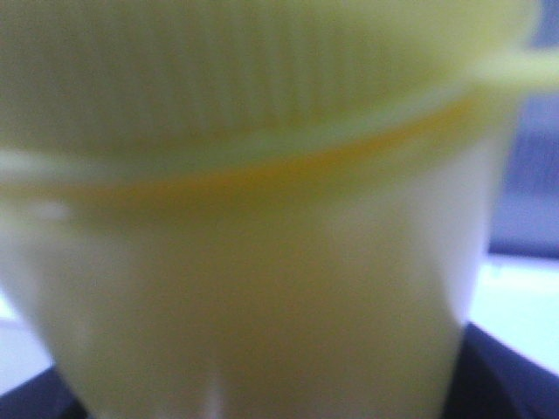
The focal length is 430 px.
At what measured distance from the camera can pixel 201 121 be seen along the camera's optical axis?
0.190 metres

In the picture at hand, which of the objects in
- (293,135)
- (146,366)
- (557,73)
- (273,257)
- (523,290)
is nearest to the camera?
(146,366)

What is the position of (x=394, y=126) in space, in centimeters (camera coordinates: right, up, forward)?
(6.6, 4.1, 24.2)

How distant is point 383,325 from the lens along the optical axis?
0.079 m

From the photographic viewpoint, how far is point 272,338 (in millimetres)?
79

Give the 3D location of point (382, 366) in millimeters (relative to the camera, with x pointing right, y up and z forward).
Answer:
(18, -29, 75)

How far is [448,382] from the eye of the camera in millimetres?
67

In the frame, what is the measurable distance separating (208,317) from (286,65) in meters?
0.173

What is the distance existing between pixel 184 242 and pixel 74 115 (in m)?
0.073

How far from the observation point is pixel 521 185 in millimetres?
270

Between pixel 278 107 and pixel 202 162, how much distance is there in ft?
0.231

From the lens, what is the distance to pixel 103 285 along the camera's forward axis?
0.436ft

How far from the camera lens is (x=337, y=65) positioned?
0.244 metres

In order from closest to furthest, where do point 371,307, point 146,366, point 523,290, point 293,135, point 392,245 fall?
point 146,366 < point 371,307 < point 392,245 < point 293,135 < point 523,290

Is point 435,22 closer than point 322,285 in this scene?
No

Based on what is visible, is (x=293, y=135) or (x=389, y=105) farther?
(x=389, y=105)

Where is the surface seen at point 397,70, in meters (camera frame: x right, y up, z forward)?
(0.069, 0.074, 0.248)

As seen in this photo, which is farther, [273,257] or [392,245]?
[392,245]

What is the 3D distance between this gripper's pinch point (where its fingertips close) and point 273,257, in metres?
0.024

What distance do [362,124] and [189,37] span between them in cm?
11.4

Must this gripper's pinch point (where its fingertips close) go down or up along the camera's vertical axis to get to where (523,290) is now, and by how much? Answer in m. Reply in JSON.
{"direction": "down", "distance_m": 0.029}

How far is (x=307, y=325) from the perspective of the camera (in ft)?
0.281

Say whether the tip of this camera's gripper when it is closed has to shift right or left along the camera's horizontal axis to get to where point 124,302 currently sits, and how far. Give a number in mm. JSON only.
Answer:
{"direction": "left", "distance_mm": 45}

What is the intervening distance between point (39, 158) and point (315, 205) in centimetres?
11.1

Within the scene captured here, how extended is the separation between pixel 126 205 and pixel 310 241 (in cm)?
7.2

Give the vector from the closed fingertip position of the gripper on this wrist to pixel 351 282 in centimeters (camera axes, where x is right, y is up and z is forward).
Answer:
(1.8, 0.8, 0.7)

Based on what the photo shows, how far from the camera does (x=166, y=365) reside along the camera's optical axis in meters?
0.075
